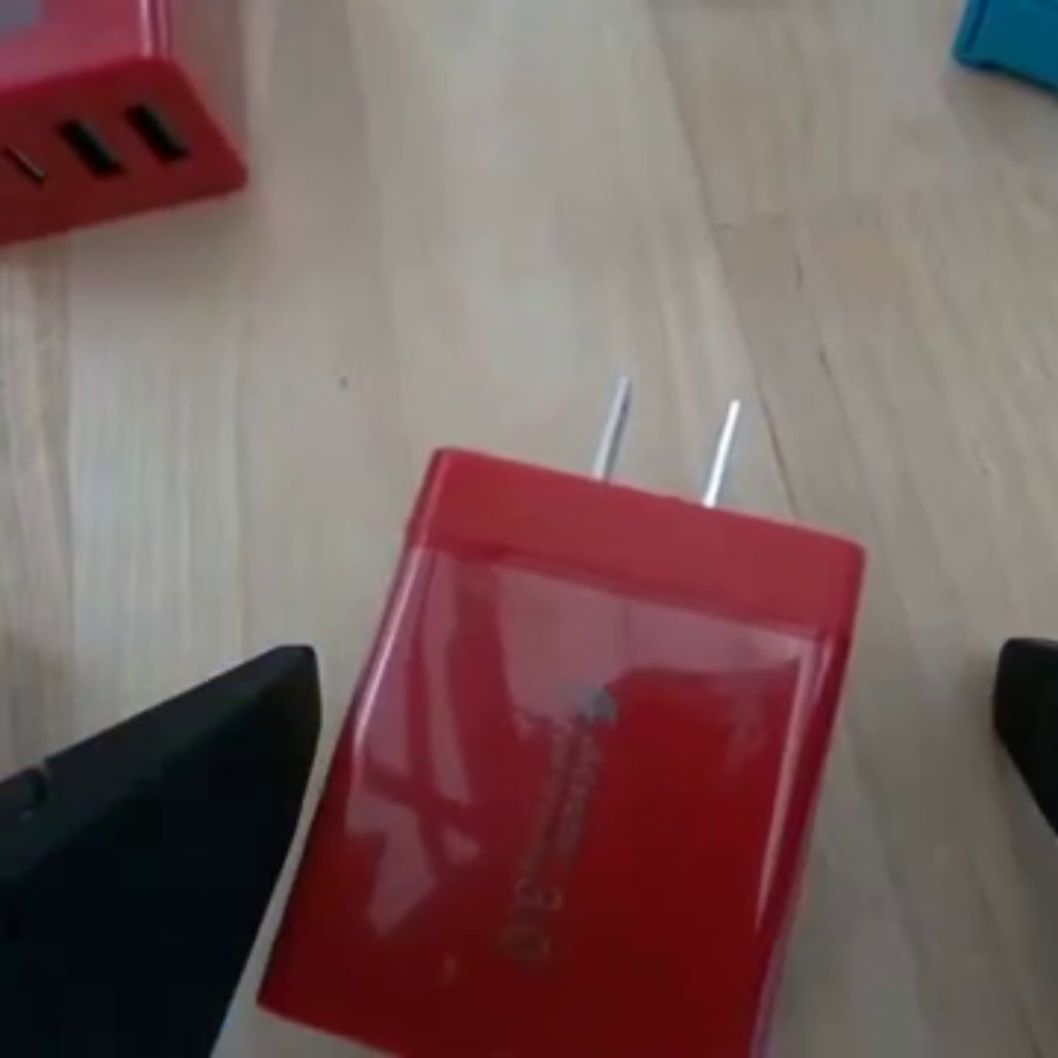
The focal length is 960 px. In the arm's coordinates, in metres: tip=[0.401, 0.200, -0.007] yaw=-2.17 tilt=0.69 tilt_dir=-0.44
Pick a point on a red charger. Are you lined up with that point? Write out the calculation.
Red charger: pixel (571, 800)
Going straight down, the gripper lands at: (674, 687)
Offset right in the picture ≈ -0.009 m
Offset up in the picture ≈ -0.013 m
Picture right, in the arm's axes = (cos(yaw), sin(yaw)) = (cos(-2.17), sin(-2.17)) = (-0.564, -0.826)
Picture up, in the arm's axes = (-sin(yaw), cos(yaw)) = (0.826, -0.564)
Move = offset right × picture right + offset up × picture up = -0.009 × (-0.564, -0.826) + (-0.013) × (0.826, -0.564) = (-0.006, 0.015) m
Target = tip + move = (0.401, 0.200) + (-0.006, 0.015) = (0.395, 0.215) m
Distance to move = √((-0.006)² + 0.015²) = 0.016 m
Lined up (within 0.02 m)? 0.016 < 0.02, so yes
